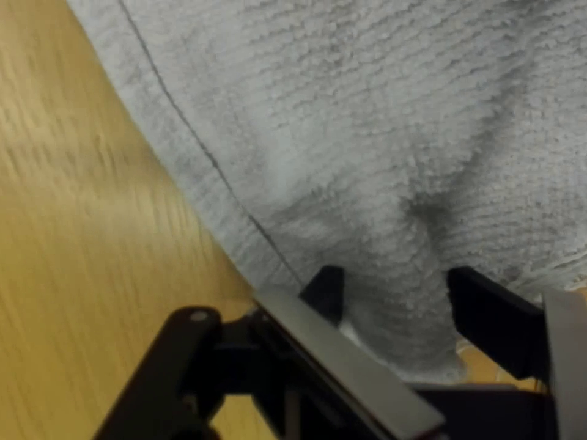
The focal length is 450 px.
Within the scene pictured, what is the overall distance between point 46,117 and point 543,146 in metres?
0.16

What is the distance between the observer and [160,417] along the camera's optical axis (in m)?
0.08

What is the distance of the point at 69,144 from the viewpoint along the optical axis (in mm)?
149

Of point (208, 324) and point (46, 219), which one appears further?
point (46, 219)

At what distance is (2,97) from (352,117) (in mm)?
110

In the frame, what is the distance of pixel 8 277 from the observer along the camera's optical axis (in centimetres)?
16.2

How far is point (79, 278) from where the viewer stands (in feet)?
0.53

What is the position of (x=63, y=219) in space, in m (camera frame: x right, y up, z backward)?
(-0.078, 0.000, -0.156)

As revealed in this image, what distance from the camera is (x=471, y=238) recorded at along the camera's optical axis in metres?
0.15

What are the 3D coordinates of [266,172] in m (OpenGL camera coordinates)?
(-0.009, 0.016, -0.147)

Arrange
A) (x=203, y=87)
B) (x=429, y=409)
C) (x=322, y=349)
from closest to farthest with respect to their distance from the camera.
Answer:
1. (x=429, y=409)
2. (x=322, y=349)
3. (x=203, y=87)

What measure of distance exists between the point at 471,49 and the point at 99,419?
0.19 m

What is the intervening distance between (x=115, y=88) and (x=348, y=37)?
7.3 centimetres

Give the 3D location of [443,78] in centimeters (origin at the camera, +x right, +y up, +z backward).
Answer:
(4.7, 4.4, -13.9)

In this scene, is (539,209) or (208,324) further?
(539,209)

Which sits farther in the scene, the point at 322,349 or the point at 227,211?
the point at 227,211

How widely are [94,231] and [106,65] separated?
55 mm

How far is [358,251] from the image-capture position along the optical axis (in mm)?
152

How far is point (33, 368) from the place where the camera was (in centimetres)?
17.3

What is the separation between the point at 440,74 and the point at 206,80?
0.07 m

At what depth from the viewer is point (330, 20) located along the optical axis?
13.4cm

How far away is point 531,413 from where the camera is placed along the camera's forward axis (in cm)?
8.5

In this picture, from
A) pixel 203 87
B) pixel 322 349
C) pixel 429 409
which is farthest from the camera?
pixel 203 87
